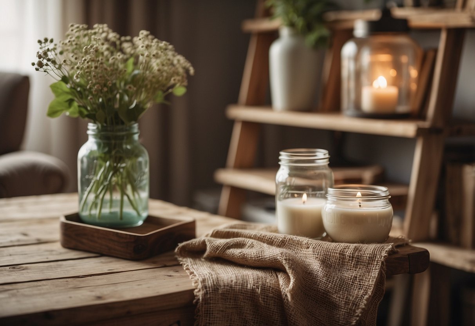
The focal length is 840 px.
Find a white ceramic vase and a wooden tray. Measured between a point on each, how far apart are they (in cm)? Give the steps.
White ceramic vase: at (293, 71), depth ≈ 225.8 cm
Wooden tray: at (126, 236), depth ≈ 129.8 cm
Offset across the image ≈ 48.4 cm
Depth offset = 225.8 − 129.8 = 96.0 cm
Total distance = √(offset across the image² + depth offset²) = √(48.4² + 96.0²) = 107.5 cm
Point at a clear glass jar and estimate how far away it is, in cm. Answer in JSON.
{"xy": [113, 177], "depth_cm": 134.9}
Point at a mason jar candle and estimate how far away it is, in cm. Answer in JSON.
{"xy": [379, 69], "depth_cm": 198.6}
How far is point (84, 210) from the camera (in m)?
1.375
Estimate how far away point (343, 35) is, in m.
2.275
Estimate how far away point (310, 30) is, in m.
2.258
